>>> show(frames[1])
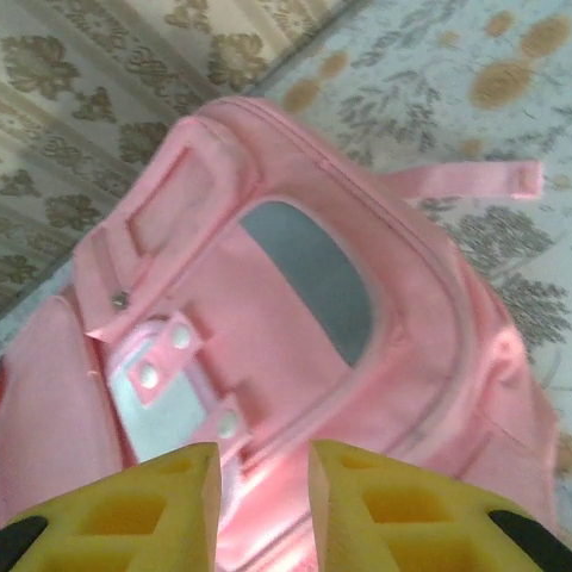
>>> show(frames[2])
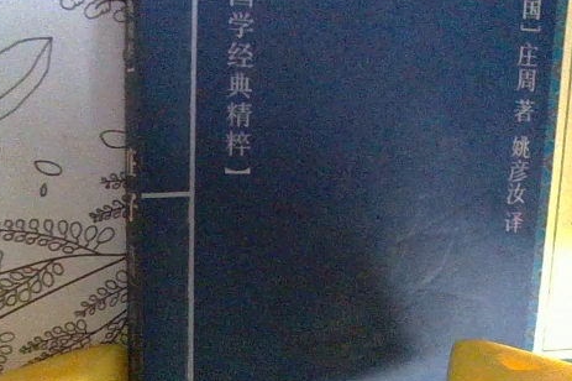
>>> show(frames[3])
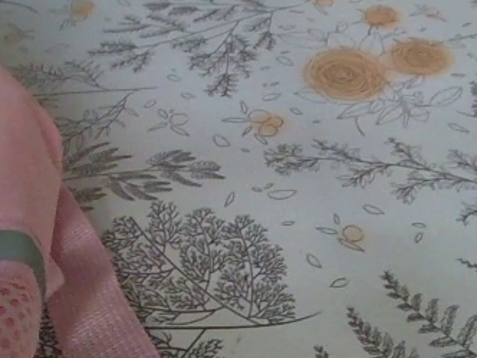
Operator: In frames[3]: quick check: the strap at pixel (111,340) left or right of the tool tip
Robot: left
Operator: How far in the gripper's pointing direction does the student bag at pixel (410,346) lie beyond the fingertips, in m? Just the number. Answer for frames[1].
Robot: 0.101
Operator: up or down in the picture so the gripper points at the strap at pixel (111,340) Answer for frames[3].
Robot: down
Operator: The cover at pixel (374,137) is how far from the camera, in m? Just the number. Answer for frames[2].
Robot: 0.096
